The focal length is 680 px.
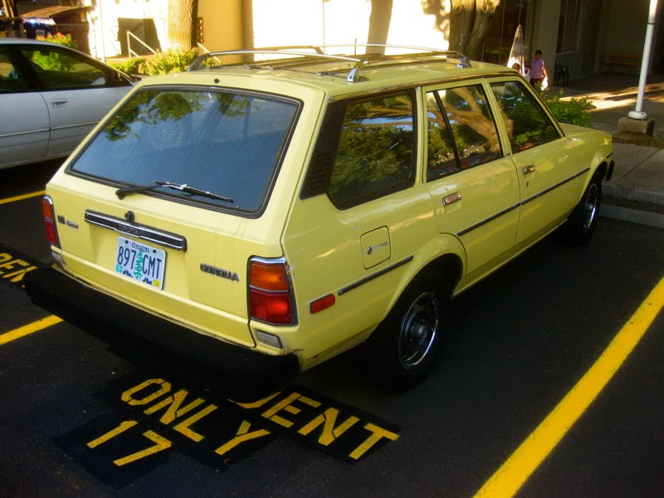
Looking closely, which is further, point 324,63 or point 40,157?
point 40,157

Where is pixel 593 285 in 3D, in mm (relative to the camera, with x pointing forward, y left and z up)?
(5262, -2037, -281)

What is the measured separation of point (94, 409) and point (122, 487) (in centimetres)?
69

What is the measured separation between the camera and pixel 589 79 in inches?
708

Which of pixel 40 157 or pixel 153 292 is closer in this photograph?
pixel 153 292

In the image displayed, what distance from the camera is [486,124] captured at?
4211mm

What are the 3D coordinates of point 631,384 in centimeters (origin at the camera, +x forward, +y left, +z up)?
(391, -173, -78)

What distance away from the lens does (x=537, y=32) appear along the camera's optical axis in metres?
15.6

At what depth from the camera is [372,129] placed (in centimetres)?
341

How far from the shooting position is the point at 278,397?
3.76 metres

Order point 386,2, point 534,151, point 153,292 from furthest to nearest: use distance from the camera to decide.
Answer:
point 386,2 > point 534,151 > point 153,292

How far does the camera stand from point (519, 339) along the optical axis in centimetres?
443

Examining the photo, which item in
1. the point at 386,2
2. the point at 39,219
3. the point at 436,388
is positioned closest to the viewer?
the point at 436,388

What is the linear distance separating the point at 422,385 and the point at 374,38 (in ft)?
43.7

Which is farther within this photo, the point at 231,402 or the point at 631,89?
the point at 631,89

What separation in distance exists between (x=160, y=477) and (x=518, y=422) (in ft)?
6.02

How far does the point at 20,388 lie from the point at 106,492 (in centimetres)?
111

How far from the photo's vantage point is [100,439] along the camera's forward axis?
3.37 metres

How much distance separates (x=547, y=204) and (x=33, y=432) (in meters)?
3.56

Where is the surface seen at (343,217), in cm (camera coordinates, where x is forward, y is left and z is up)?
(311, -5, 14)

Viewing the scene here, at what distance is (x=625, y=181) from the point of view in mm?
7344

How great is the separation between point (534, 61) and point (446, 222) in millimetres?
11157

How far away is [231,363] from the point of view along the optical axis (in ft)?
9.59
